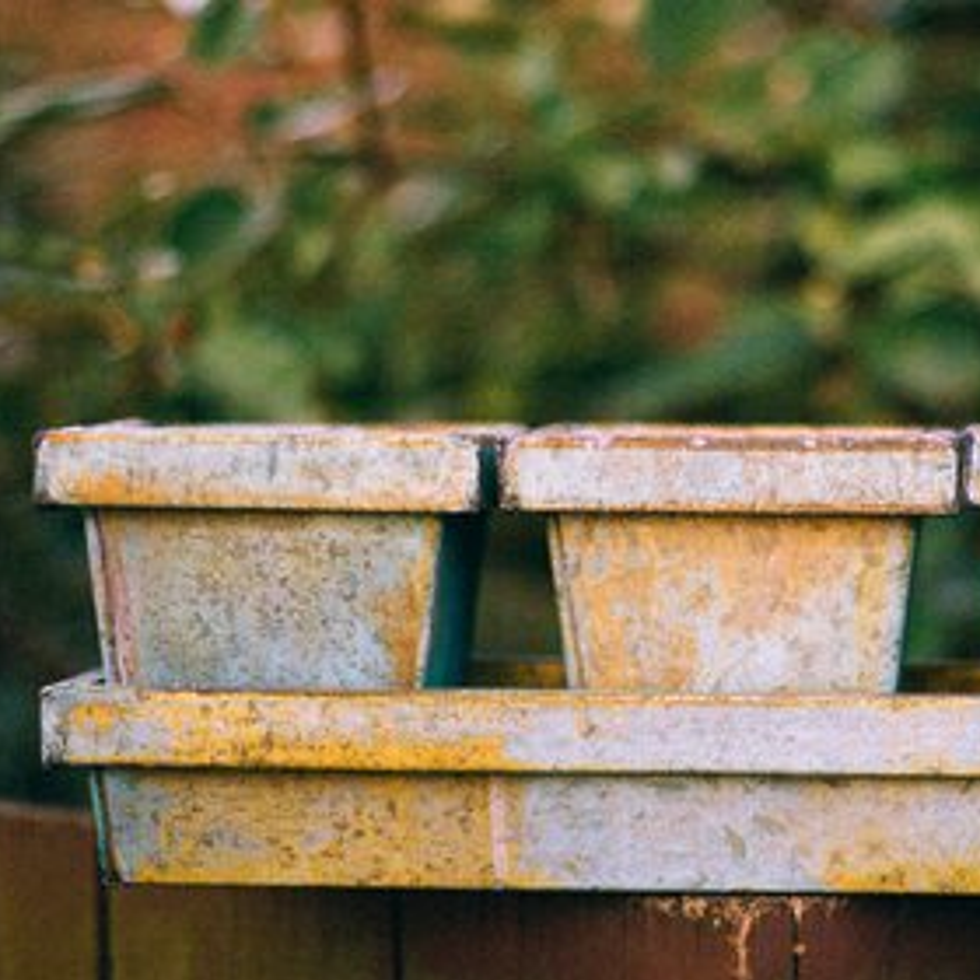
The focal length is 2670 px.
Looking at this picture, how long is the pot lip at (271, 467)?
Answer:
12.1 centimetres
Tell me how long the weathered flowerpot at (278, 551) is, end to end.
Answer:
12.0 centimetres
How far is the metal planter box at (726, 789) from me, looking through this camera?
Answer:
71.9 centimetres
